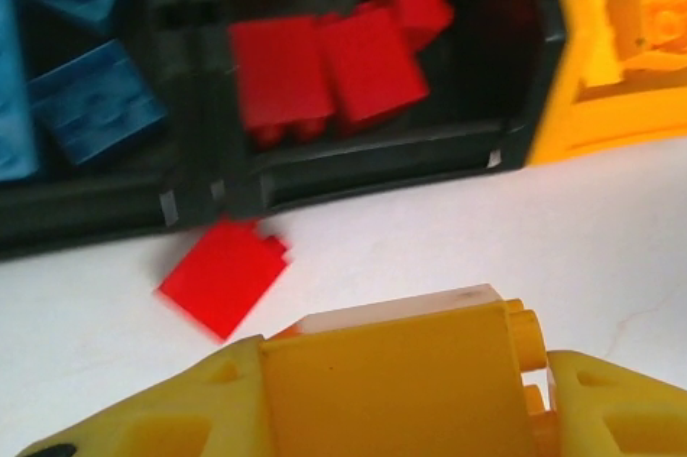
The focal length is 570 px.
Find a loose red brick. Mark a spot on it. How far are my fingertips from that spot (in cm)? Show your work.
Where the fingertips would meet: pixel (418, 381), depth ≈ 9.4 cm
Loose red brick: pixel (226, 278), depth ≈ 20.8 cm
Forward = object depth - fingertip depth = 20.8 - 9.4 = 11.4 cm
Right of the fingertips ≈ -6.8 cm
Down from the fingertips ≈ 0.5 cm
Total distance = √(forward² + right² + down²) = √(11.4² + (-6.8)² + 0.5²) = 13.3 cm
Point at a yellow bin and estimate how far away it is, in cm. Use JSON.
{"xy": [668, 106], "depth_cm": 25.0}
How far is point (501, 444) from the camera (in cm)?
7.8
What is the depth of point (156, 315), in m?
0.21
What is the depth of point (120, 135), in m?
0.20
